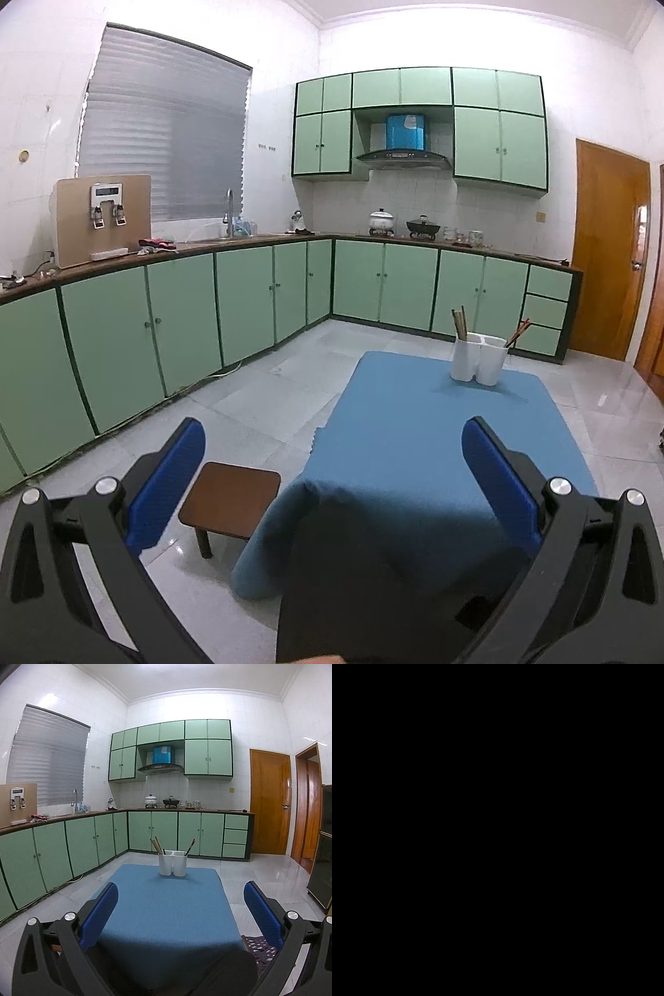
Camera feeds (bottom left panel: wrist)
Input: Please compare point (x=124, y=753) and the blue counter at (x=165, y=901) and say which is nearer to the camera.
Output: The blue counter at (x=165, y=901).
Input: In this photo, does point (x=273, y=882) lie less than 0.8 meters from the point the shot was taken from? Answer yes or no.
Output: No.
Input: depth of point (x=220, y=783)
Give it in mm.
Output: 2704 millimeters.
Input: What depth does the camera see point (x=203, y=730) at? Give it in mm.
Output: 2211 millimeters.
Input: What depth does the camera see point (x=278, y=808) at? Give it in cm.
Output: 240.6 centimeters.
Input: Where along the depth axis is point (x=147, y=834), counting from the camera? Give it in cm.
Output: 272.1 centimeters.
